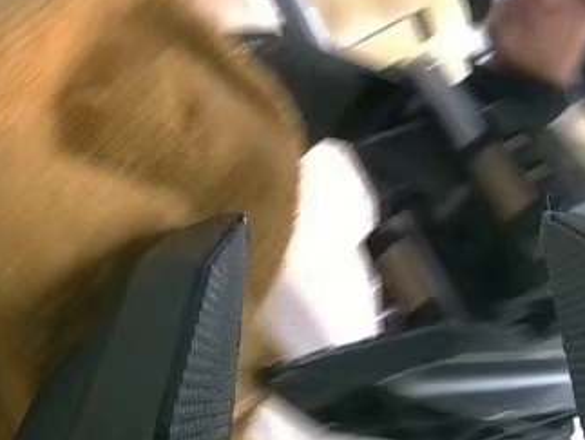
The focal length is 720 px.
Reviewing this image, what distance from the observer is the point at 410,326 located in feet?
0.535

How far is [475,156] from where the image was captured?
0.158 metres

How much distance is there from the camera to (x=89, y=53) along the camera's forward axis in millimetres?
107

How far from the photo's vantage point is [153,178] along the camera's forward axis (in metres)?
0.108

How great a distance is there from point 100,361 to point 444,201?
109 millimetres

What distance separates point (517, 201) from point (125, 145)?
86mm

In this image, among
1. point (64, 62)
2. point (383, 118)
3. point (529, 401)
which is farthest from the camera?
point (383, 118)

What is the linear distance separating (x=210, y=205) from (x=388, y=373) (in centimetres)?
4.0

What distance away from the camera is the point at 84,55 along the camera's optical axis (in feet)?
0.349

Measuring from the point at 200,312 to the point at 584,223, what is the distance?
5.6 centimetres

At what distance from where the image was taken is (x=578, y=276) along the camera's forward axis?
0.092 m

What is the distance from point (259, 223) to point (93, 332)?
4.7 centimetres

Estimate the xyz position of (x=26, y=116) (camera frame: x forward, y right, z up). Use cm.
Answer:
(9.3, -3.4, 1.3)

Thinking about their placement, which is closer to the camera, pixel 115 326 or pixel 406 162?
pixel 115 326

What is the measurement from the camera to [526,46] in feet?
2.862

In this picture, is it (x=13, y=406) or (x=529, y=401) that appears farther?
(x=529, y=401)

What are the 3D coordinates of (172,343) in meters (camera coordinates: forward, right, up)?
(0.071, -0.012, -0.012)

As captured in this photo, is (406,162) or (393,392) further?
(406,162)

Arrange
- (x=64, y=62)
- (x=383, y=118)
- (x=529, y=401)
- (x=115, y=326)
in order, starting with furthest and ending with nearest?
(x=383, y=118) > (x=529, y=401) > (x=64, y=62) > (x=115, y=326)

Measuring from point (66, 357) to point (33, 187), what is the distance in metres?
0.018

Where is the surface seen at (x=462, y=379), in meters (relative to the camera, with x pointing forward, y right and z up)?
(0.126, 0.030, -0.028)

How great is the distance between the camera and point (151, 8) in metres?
0.115

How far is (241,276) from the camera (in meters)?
0.109
